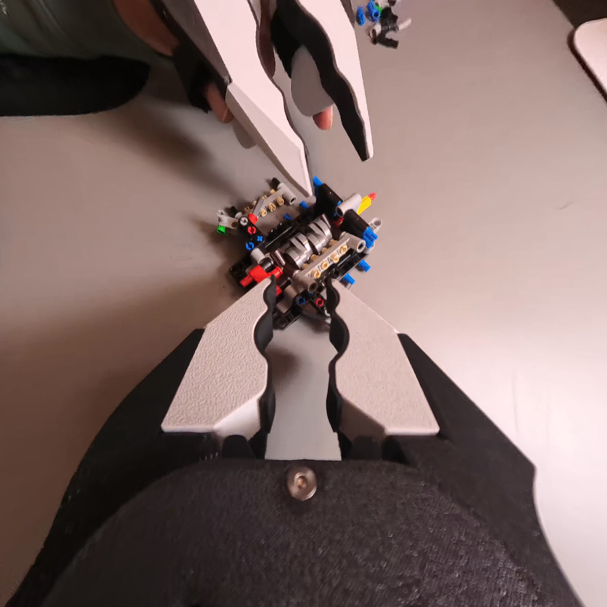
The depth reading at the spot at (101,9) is 164 millimetres.
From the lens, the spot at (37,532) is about 144 millimetres away.
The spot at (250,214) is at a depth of 178 millimetres.
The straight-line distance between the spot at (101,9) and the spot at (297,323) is 239 millimetres.
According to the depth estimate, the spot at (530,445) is 163 millimetres from the camera.
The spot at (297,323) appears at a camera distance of 177 millimetres.
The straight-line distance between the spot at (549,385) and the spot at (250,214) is 235 millimetres.
